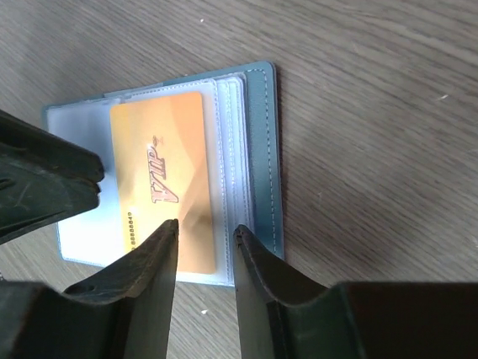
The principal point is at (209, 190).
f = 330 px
Along the camera's axes (x right, y down, z forward), how many mm is the blue wallet from the gripper's fingertips in x, in y, and in z? Make each value positive if it lies on that axis's positive side of the fingertips.
(15, -57, -10)
What is the position of the orange-tan credit card expressed in the camera frame? Axes: x right, y down, z forward. Answer in mm.
(-26, -27, 160)
